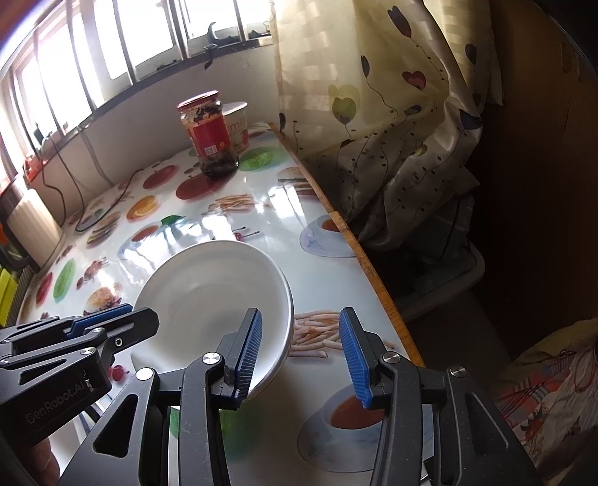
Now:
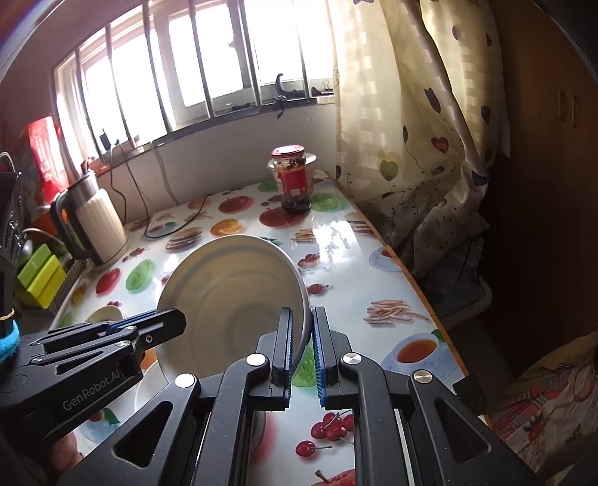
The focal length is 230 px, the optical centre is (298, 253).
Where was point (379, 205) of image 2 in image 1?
[336, 157]
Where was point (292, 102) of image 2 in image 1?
[224, 49]
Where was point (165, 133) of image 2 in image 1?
[90, 112]
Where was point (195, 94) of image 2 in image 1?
[118, 64]
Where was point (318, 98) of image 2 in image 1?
[257, 40]
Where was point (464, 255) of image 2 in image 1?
[451, 217]
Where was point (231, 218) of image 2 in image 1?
[150, 195]
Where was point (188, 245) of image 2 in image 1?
[104, 236]
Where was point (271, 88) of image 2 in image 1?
[202, 40]
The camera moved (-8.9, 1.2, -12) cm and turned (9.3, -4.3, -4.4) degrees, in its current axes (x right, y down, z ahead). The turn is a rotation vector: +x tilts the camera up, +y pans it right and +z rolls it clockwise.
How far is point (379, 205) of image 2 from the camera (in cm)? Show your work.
In image 1: (336, 157)
Lens distortion: too large to triangulate
Depth ≈ 56.0 cm
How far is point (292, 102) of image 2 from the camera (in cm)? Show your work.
In image 1: (224, 49)
Lens distortion: too large to triangulate
Depth ≈ 54.8 cm
